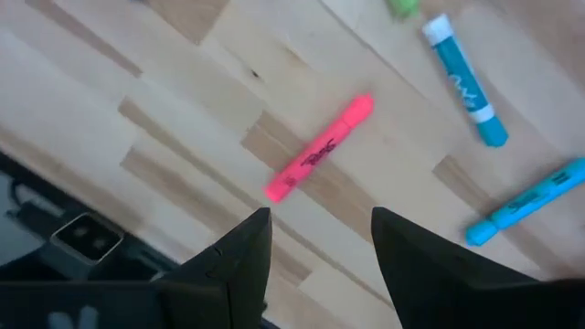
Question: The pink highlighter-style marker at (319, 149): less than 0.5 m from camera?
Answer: yes

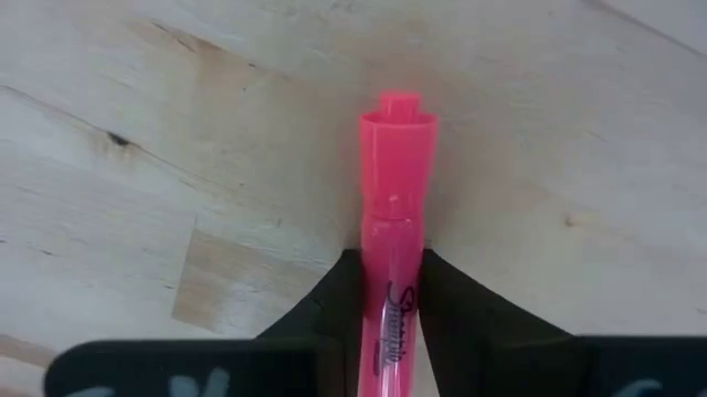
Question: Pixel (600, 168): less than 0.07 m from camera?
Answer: no

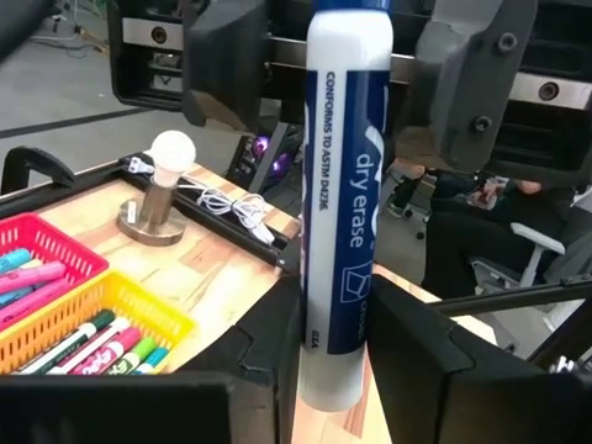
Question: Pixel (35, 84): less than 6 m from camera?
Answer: yes

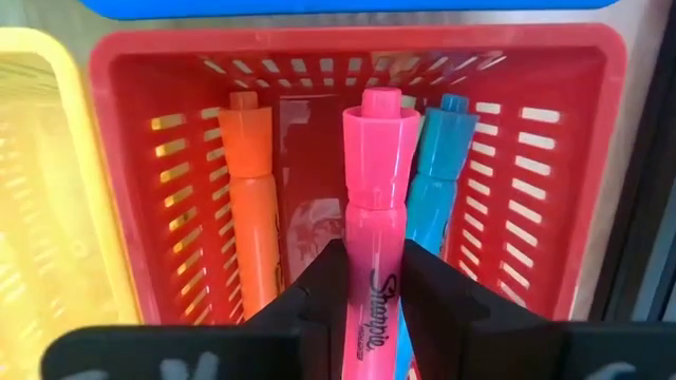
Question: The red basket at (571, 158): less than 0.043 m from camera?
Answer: no

